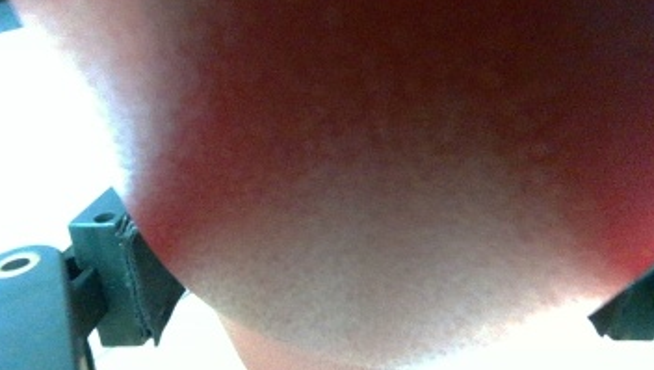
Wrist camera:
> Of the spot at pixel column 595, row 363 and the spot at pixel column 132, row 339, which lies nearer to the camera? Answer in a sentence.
Looking at the spot at pixel column 595, row 363 and the spot at pixel column 132, row 339, what sits nearer the lens is the spot at pixel column 132, row 339.
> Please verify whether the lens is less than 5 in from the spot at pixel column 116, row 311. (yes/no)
Yes
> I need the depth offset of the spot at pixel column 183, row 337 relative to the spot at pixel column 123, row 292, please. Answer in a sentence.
The depth of the spot at pixel column 183, row 337 minus the depth of the spot at pixel column 123, row 292 comes out to 4.3 in.
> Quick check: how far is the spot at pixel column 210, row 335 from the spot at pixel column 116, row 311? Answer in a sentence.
Measured point to point, the spot at pixel column 210, row 335 and the spot at pixel column 116, row 311 are 4.6 in apart.
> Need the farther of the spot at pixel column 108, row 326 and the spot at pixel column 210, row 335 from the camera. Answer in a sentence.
In terms of distance to the camera, between the spot at pixel column 108, row 326 and the spot at pixel column 210, row 335 the larger belongs to the spot at pixel column 210, row 335.
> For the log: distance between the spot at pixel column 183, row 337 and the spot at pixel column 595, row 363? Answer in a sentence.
The straight-line distance between the spot at pixel column 183, row 337 and the spot at pixel column 595, row 363 is 7.6 in.
